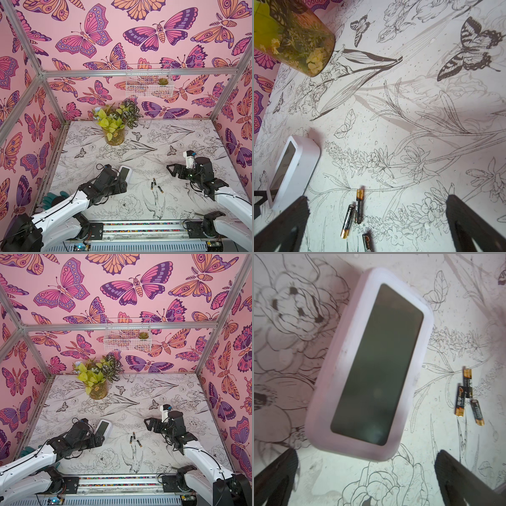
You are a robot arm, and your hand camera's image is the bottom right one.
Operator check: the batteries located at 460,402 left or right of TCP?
Easy: right.
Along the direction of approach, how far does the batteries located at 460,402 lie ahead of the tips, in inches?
4.5 inches in the pointing direction.
